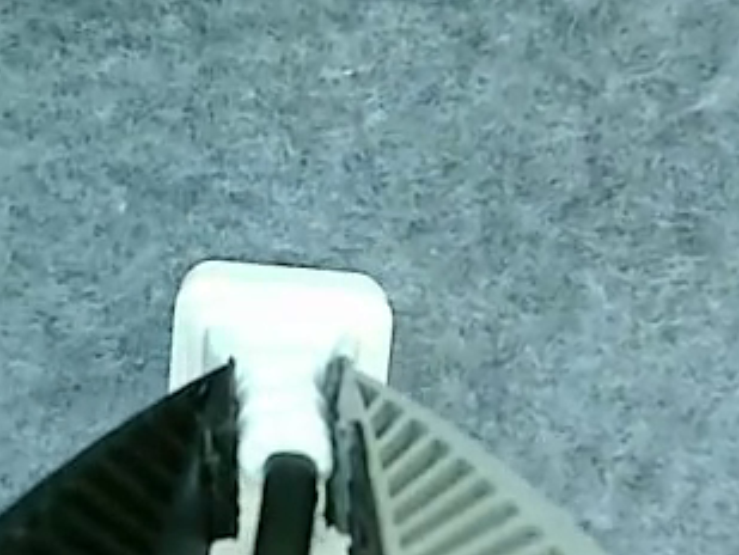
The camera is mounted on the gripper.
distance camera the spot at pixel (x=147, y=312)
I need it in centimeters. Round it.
Maybe 15 cm.
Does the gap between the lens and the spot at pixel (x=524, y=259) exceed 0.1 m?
Yes
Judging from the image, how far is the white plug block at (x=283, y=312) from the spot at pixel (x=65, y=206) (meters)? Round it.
0.03 m
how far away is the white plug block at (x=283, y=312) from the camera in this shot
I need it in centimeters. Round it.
Somewhere near 15 cm.
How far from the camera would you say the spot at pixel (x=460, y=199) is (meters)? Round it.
About 0.15 m.
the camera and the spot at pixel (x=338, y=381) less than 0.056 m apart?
No
